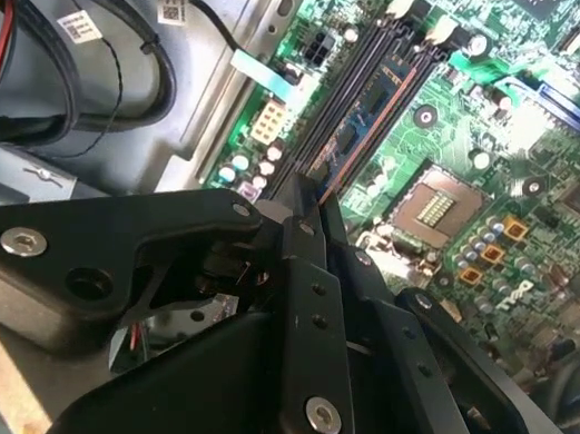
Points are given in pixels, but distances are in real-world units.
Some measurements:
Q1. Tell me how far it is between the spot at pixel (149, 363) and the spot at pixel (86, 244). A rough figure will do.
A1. 1 inch

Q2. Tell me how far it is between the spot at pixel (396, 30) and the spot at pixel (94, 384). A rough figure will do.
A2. 7 inches

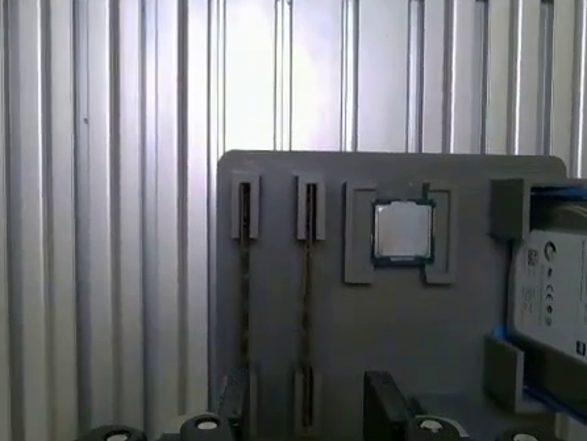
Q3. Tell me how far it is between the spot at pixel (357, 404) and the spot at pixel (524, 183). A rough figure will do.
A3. 6 inches

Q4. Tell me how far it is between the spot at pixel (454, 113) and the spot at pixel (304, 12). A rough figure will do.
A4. 4 inches

